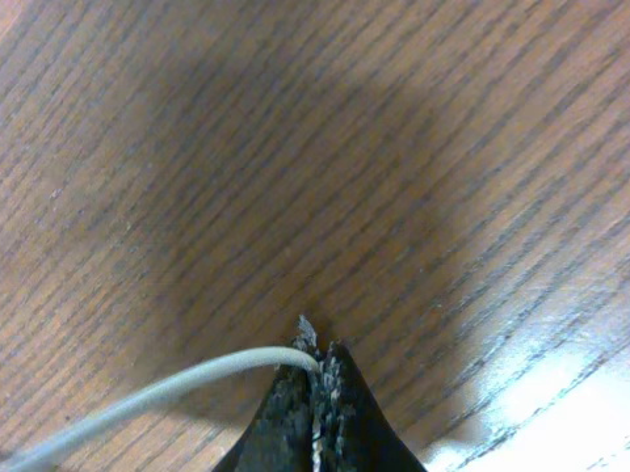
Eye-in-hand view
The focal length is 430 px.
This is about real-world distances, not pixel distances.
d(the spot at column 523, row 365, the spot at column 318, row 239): 0.05 m.
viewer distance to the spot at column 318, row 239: 0.10 m.
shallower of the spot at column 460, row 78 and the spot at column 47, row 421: The spot at column 460, row 78.
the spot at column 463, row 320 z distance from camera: 0.09 m.
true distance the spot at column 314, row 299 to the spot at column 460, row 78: 0.06 m.
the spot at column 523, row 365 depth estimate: 0.09 m.
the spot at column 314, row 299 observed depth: 0.10 m.
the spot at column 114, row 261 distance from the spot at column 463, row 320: 0.08 m.
